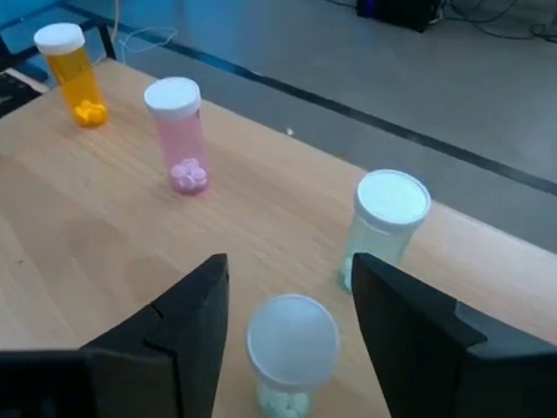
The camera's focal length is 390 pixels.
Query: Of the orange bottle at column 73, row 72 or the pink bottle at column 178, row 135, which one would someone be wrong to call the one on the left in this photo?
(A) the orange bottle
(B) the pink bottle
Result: (B)
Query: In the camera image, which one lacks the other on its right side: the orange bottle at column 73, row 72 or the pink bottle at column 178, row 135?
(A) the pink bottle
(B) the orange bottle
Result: (A)
